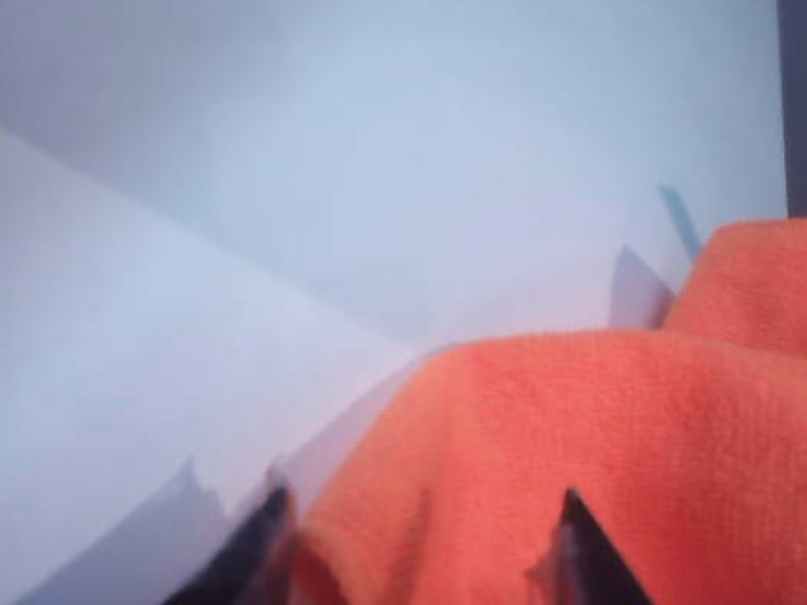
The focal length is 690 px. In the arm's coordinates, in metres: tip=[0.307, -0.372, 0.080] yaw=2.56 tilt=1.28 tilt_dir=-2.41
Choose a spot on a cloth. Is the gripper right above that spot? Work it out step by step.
Cloth: at (679, 452)
Where the gripper would land: (300, 563)
Offset right in the image: about 0.073 m
Offset up in the image: about 0.031 m
Image right, in the arm's axes = (cos(yaw), sin(yaw)) = (cos(2.56), sin(2.56)) = (-0.836, 0.549)
Image up, in the arm's axes = (-sin(yaw), cos(yaw)) = (-0.549, -0.836)
Move = offset right * image right + offset up * image up = 0.073 * (-0.836, 0.549) + 0.031 * (-0.549, -0.836) = (-0.078, 0.014) m
Goal = tip + move = (0.307, -0.372) + (-0.078, 0.014) = (0.229, -0.358) m
Length of the move = sqrt((-0.078)^2 + 0.014^2) = 0.079 m
Lined up (within 0.02 m)? 0.079 >= 0.02, so no
